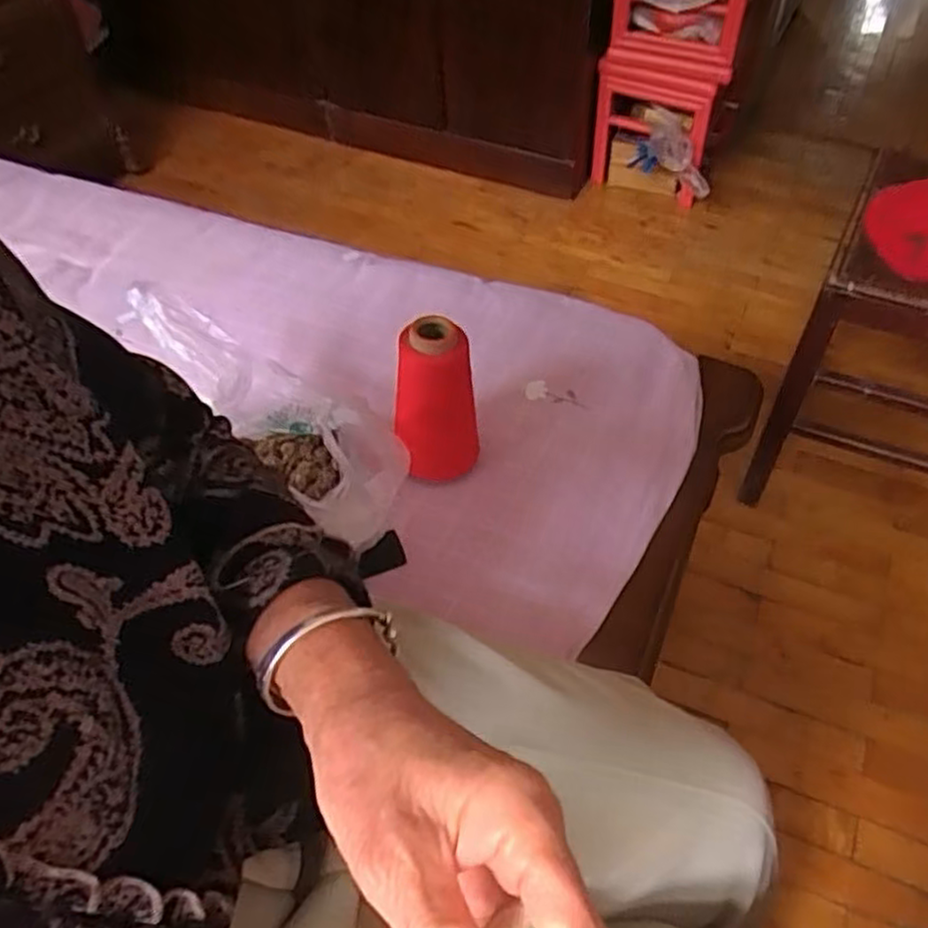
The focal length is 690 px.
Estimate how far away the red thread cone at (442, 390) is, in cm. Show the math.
Opposite edges: (424, 315), (442, 484)
True span ≈ 15.5 cm
Span in the image = √((442 − 424)² + (484 − 315)²) = 170 px
Depth = focal length × true span / span in the image = 690 × 15.5 / 170 = 62.9 cm
